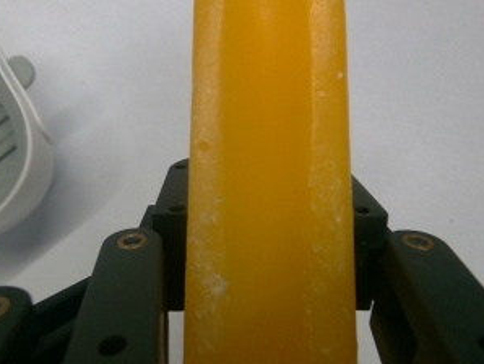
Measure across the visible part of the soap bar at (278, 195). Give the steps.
Actual size ≈ 3.4 cm
Endpoints: (189, 195), (350, 195)
Size in pixels = 350 - 189 = 161 px
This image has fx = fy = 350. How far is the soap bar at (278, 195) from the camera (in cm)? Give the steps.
Distance from the camera = focal length · actual size / size in pixels = 350 · 3.4 / 161 = 7.4 cm
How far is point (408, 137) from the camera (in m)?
0.224
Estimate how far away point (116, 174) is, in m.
0.213
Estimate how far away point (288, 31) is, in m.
0.077
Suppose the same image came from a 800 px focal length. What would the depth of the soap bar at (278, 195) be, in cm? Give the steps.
Distance from the camera = focal length · actual size / size in pixels = 800 · 3.4 / 161 = 16.9 cm
